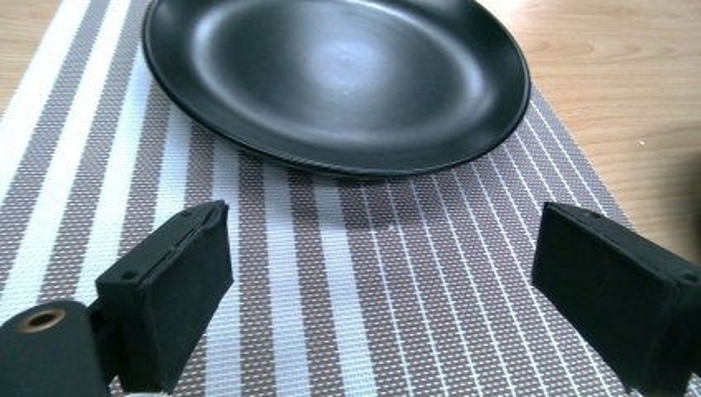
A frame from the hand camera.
Operator: Depth estimate for the surface at (561, 250), please.
Robot: Roughly 8.2 centimeters
Operator: From where the camera sits, does the surface at (528, 245) lie nearer than the surface at (589, 285)?
Robot: No
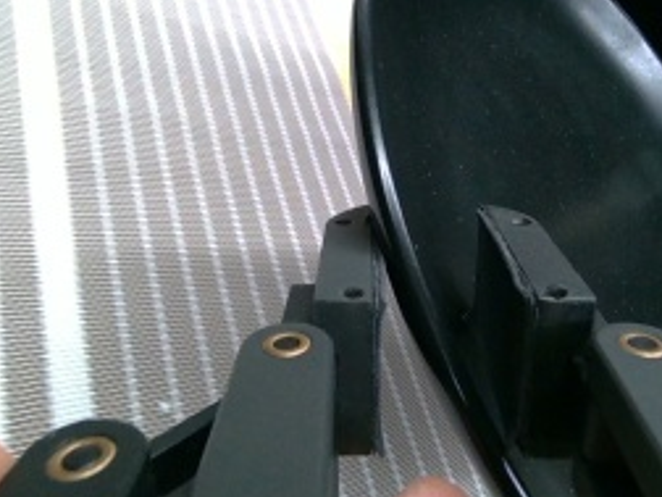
Operator: Depth estimate for the surface at (550, 214), please.
Robot: Roughly 17.8 centimeters
Operator: From where the camera sits, does the surface at (350, 445) lie nearer than the surface at (137, 198)?
Robot: Yes
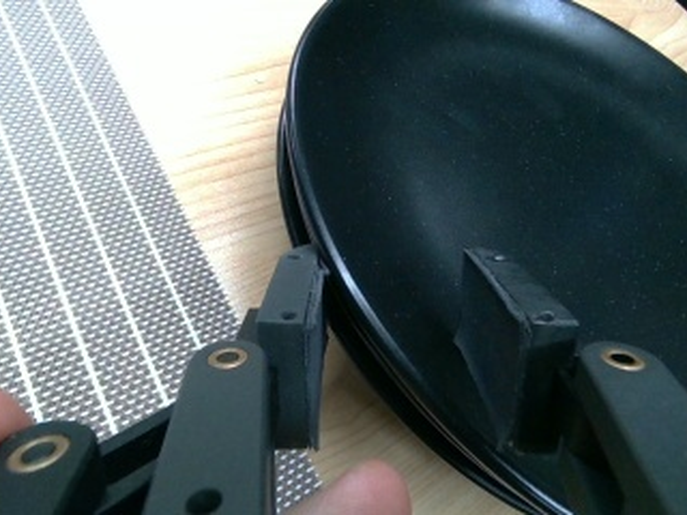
Operator: Depth estimate for the surface at (497, 355), please.
Robot: Roughly 8.1 centimeters
Operator: From where the camera sits, does the surface at (359, 157) lie nearer than the surface at (293, 271)?
Robot: No
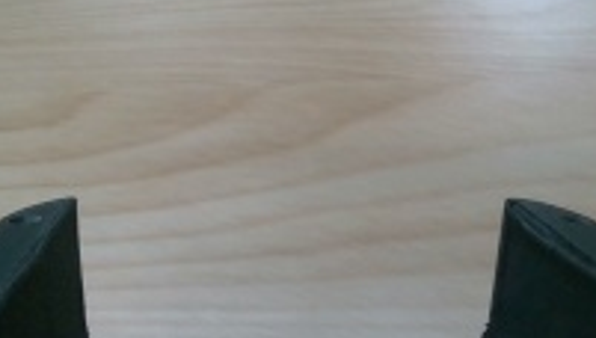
Operator: Depth estimate for the surface at (416, 297), please.
Robot: Roughly 13.4 centimeters
